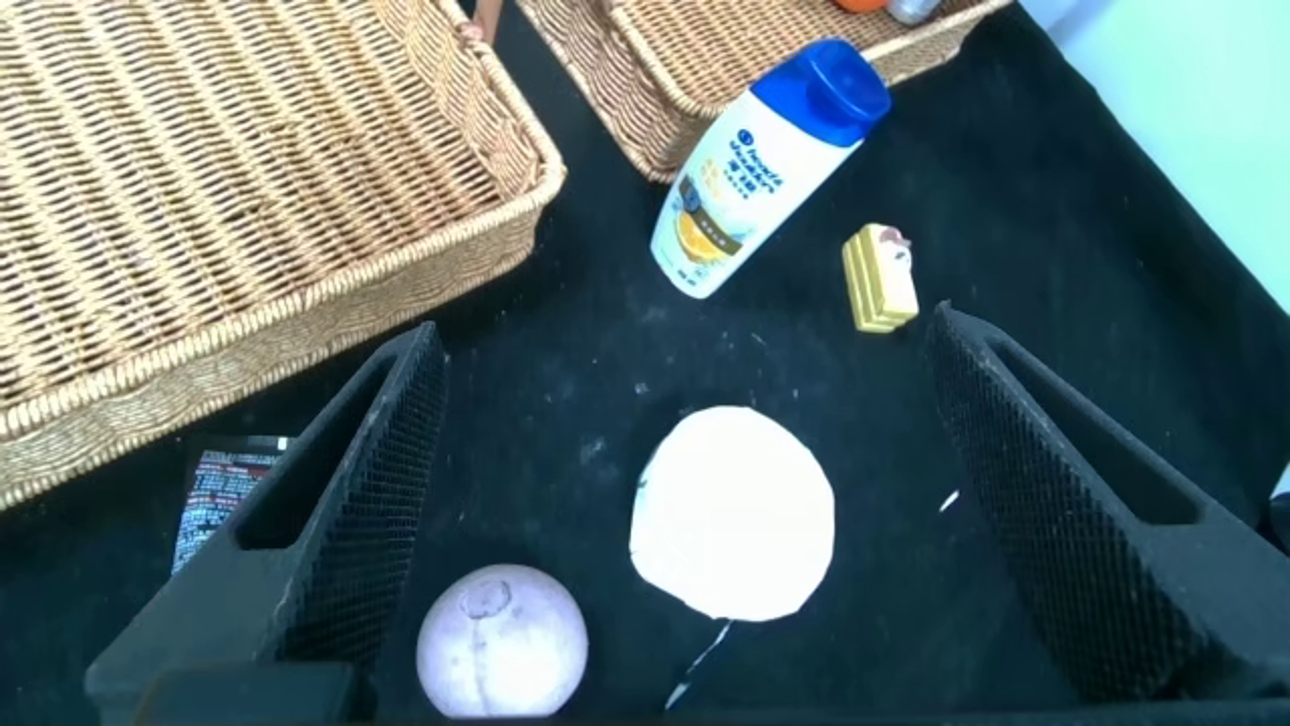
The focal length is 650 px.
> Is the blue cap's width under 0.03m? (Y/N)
N.
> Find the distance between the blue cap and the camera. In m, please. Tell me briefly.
Approximately 0.265m.
